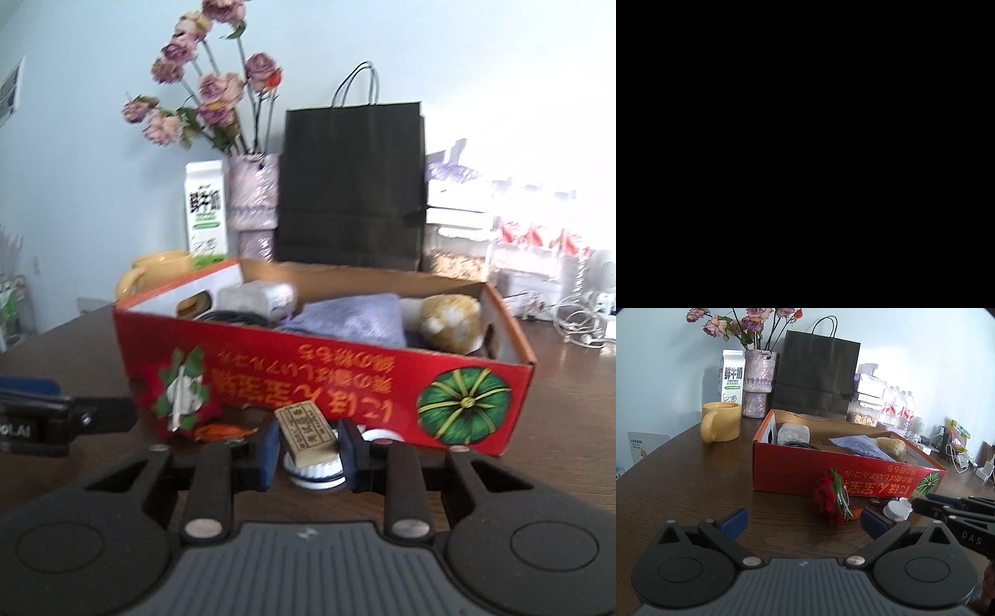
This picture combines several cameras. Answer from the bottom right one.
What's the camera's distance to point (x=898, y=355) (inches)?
22.1 inches

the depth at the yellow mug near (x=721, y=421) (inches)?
13.3 inches

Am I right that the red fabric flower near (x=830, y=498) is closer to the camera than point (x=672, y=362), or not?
Yes

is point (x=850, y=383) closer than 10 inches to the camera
No

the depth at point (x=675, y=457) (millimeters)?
272 millimeters

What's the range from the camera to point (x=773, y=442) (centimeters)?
34.3 centimeters

